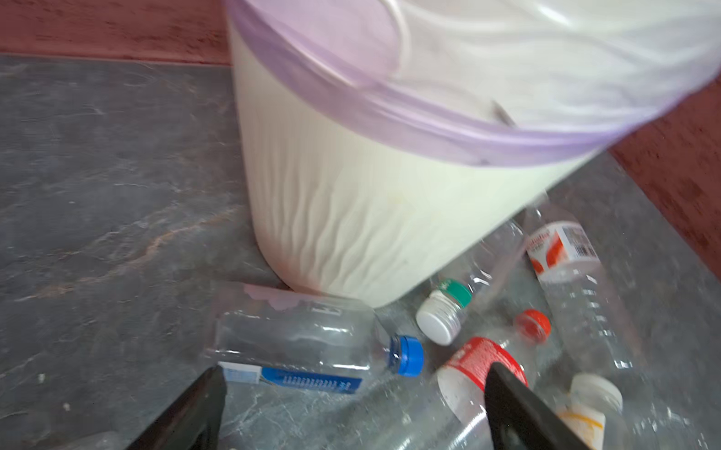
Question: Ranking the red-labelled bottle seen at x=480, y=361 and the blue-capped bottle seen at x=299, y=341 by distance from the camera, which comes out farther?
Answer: the red-labelled bottle

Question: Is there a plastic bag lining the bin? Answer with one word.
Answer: Yes

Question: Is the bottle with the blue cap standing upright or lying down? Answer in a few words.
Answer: Lying on its side

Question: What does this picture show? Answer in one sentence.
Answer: Several clear plastic bottles are scattered on a grey surface around a white bin lined with a plastic bag, with dark gripper fingers at the bottom edge.

